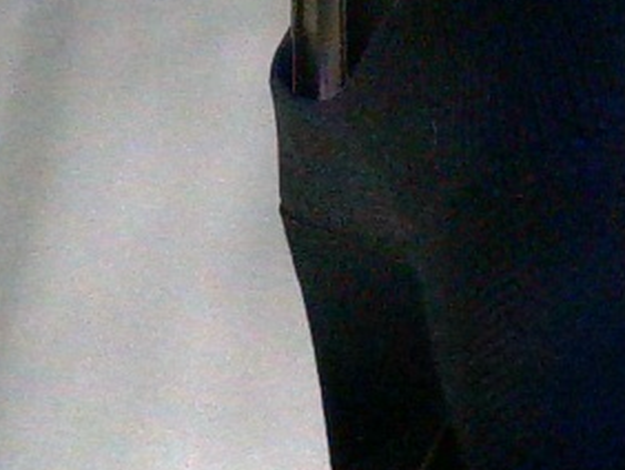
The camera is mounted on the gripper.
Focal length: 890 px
what depth is the spot at (530, 293) at
(Unit: m)
0.068

Could you estimate how far the spot at (557, 351) is from the camera? (Unit: m)
0.067

Where along the depth axis is the spot at (564, 346), counting from the camera? (Unit: m)
0.067

Tell me the distance between the camera and the spot at (462, 120). (Unit: m)
0.074

What distance separates the spot at (453, 437) from the camera? (Unit: m)
0.070

Where along the depth axis is the spot at (528, 400), counting from the camera? (Unit: m)
0.070

Estimate the distance from the camera to the spot at (557, 375). (Unit: m)
0.067

What distance is there between the spot at (462, 120) and the spot at (530, 293)? (Unit: m)
0.016

